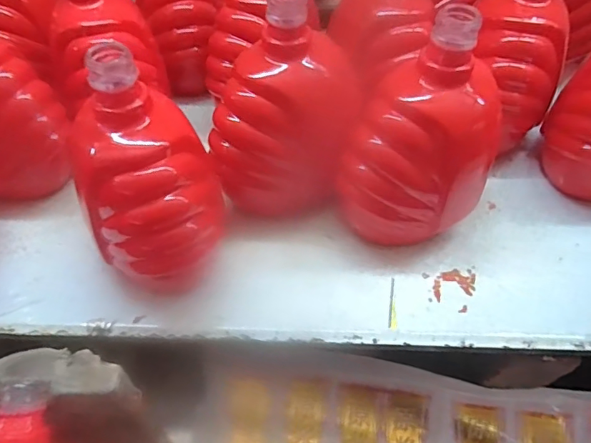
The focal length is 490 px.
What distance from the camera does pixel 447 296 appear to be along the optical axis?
0.356 metres

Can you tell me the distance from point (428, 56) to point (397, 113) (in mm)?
37

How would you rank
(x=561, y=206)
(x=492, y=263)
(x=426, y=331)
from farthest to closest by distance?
(x=561, y=206) > (x=492, y=263) > (x=426, y=331)

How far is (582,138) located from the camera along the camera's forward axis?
0.382 metres

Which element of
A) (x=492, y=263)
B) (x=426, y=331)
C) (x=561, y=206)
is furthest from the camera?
(x=561, y=206)

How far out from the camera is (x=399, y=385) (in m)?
0.434

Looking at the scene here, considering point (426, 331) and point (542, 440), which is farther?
point (542, 440)

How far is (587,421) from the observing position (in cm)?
39.3

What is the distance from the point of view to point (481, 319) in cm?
34.6

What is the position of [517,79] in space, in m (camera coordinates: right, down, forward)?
(0.170, -0.110, 0.387)

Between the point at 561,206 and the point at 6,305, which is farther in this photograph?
the point at 561,206

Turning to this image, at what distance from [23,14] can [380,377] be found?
45.0cm

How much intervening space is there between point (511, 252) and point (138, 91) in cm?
29.3

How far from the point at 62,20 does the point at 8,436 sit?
0.297m

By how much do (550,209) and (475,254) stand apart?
0.086 meters

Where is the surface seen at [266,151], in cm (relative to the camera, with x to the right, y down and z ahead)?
(-2.1, -5.0, 34.9)

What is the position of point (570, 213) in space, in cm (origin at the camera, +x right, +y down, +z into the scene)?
(22.2, -0.7, 41.1)

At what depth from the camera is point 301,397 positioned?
42.8 centimetres

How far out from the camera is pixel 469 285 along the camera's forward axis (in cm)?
36.3

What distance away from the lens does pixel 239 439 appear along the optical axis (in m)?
0.402

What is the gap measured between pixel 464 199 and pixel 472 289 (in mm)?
65

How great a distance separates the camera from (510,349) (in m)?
0.334
